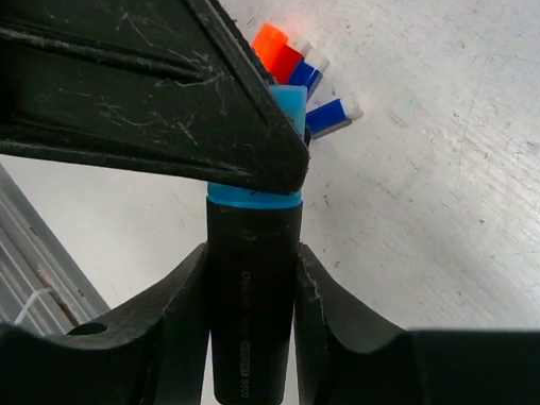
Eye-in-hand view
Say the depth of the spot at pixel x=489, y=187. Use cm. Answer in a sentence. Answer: The spot at pixel x=489, y=187 lies at roughly 18.8 cm from the camera.
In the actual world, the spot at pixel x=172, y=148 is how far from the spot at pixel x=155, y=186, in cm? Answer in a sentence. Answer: Measured in 3D, the distance from the spot at pixel x=172, y=148 to the spot at pixel x=155, y=186 is 17.4 cm.
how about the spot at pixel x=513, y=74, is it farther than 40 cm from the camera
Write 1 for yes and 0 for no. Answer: 0
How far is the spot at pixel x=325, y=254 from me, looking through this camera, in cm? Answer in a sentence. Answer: Along the camera's viewing axis, the spot at pixel x=325, y=254 is 22.0 cm out.
